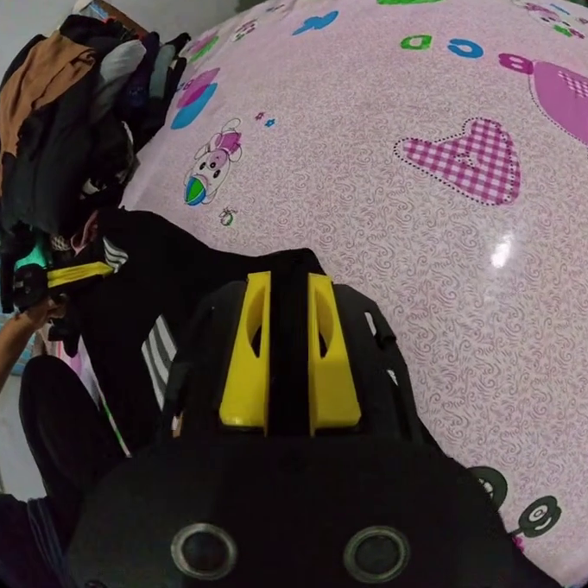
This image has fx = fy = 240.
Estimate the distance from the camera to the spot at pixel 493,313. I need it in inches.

about 4.6 inches

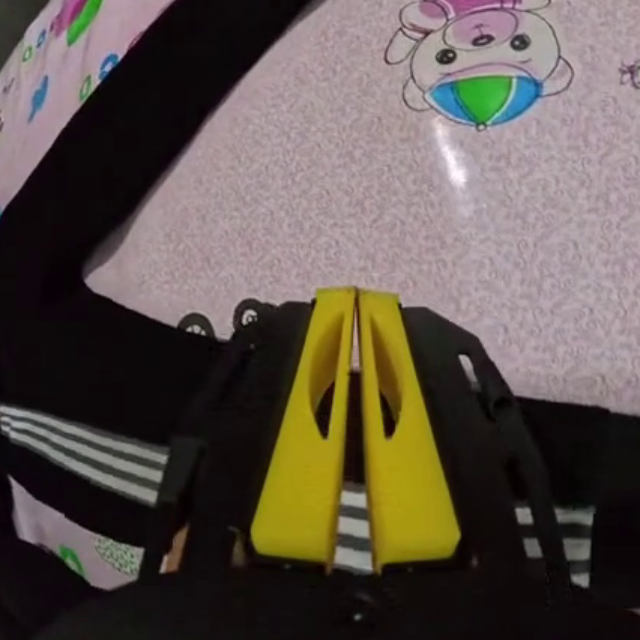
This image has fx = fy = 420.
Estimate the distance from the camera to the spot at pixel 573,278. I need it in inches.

about 7.7 inches

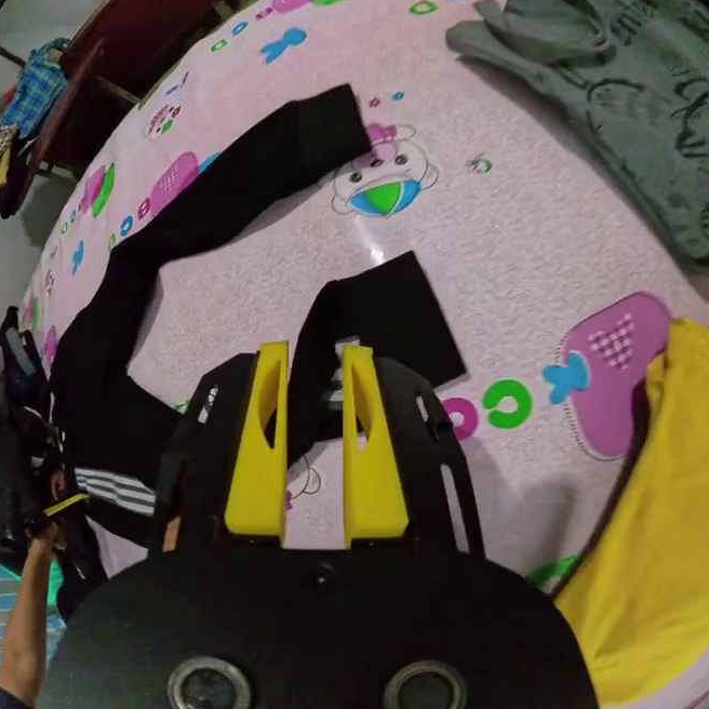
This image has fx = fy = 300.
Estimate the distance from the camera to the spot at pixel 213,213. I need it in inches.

about 12.4 inches

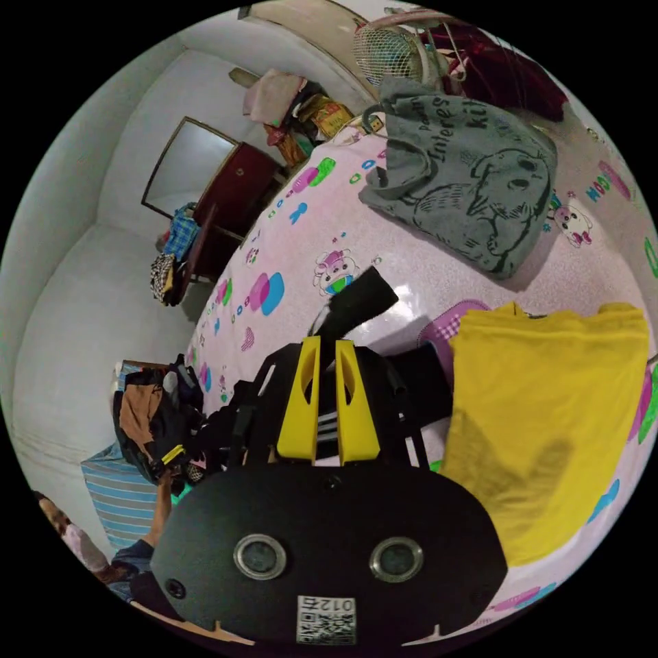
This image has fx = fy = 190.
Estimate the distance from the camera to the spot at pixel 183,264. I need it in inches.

about 69.3 inches

